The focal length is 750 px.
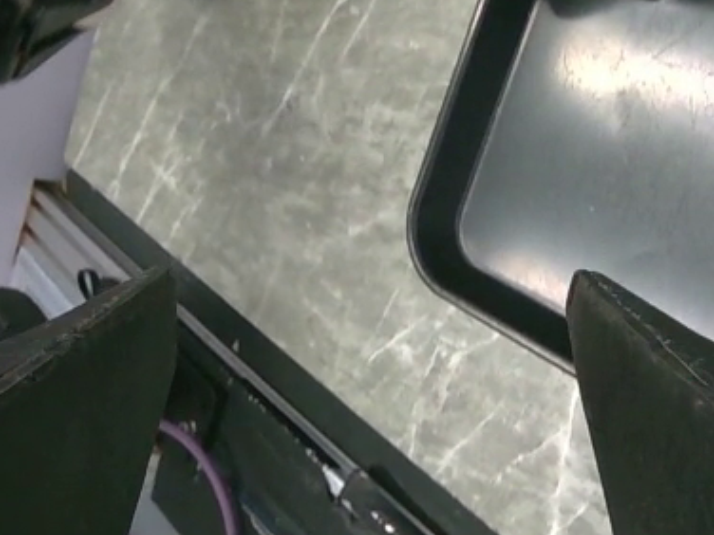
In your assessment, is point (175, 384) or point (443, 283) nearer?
point (443, 283)

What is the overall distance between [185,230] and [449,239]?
0.265 meters

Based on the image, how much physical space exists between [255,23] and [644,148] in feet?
1.034

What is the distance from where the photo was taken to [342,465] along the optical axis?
1.478ft

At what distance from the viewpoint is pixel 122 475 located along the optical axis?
12.5 cm

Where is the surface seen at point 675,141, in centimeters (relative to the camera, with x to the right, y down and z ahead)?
(13.5, -5.3, 30.5)

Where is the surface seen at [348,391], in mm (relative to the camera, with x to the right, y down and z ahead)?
(-4, 71, 442)

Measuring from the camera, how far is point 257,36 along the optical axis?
1.718ft

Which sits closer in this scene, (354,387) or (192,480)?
(354,387)

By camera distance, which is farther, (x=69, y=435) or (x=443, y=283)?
(x=443, y=283)

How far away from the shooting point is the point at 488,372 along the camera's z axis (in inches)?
14.62

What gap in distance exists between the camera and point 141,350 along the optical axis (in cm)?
13.2

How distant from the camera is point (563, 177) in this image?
343 millimetres

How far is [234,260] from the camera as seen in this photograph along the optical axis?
0.530 metres

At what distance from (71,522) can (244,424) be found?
408 millimetres

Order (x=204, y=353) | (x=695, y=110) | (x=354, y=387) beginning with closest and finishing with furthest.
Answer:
(x=695, y=110) < (x=354, y=387) < (x=204, y=353)

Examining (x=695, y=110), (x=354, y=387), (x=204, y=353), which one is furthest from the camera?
(x=204, y=353)

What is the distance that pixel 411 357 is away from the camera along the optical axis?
0.409 metres

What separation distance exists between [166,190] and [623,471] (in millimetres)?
535

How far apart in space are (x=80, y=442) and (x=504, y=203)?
0.938 feet

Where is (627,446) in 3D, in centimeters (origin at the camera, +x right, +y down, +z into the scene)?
(4.0, 2.6, 11.1)

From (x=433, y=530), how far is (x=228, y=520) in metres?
0.164

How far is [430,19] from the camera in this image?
406 millimetres
